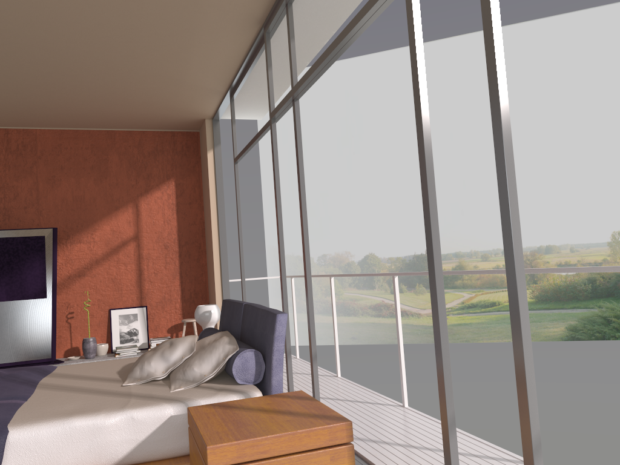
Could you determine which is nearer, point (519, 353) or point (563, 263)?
point (519, 353)

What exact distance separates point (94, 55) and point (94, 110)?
64.4 inches

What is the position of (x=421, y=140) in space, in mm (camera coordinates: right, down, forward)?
(454, -375, 2180)

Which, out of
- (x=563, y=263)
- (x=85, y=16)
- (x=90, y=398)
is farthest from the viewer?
(x=563, y=263)

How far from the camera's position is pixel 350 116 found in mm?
23930

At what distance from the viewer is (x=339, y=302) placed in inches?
936

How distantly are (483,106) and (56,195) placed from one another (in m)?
18.9

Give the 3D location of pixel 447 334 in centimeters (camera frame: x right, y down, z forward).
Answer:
(54, 40, 212)

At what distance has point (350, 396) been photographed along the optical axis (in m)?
4.48

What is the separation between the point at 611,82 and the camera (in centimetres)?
2036

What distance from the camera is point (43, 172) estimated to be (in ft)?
22.1

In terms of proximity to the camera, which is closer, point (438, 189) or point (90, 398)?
point (90, 398)

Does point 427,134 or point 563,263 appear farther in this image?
point 563,263

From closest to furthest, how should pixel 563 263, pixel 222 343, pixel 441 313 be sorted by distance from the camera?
pixel 441 313, pixel 222 343, pixel 563 263

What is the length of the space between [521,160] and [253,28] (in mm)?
19166

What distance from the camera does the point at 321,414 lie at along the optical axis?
220 cm

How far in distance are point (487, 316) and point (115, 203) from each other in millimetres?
17929

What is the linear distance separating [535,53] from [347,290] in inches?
487

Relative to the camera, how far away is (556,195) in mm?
20883

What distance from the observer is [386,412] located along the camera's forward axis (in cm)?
394

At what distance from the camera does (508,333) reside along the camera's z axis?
2130cm

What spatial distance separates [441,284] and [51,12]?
3512mm

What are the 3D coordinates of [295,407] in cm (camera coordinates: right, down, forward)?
(-6, 76, 234)
